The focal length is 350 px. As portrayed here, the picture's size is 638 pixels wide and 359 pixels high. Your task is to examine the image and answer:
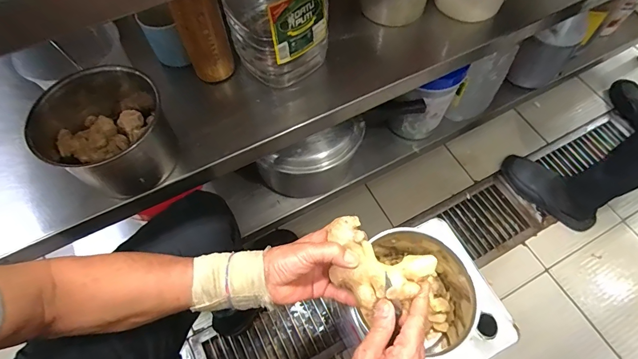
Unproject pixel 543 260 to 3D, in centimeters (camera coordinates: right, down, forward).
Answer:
(63.8, 23.1, 100.8)

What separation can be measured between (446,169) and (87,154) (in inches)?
38.66

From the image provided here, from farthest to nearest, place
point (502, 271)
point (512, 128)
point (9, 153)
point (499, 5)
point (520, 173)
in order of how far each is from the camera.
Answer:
point (512, 128)
point (520, 173)
point (502, 271)
point (499, 5)
point (9, 153)

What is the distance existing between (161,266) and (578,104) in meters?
1.477

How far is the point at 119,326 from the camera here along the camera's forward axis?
0.415 metres

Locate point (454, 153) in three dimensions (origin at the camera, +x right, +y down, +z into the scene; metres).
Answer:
(0.447, -0.084, 1.167)

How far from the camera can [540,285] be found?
977 millimetres

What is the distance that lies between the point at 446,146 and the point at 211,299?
3.145 ft

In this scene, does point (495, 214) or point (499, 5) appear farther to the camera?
point (495, 214)

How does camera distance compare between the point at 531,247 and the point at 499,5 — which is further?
the point at 531,247

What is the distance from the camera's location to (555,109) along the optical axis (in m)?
1.282

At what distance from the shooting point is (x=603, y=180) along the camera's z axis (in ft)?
3.046

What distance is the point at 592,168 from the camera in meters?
0.954

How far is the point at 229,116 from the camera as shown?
1.947 feet

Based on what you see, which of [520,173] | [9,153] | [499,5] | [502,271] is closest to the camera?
[9,153]

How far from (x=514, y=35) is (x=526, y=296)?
68.7cm

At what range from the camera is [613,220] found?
1081mm

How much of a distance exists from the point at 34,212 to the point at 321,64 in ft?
1.648

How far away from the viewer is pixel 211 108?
603mm

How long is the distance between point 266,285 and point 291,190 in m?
0.429

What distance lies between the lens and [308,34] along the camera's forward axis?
54.0cm

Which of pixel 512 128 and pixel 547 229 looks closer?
pixel 547 229

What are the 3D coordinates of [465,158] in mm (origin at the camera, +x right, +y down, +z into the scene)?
(480, -68, 1162)
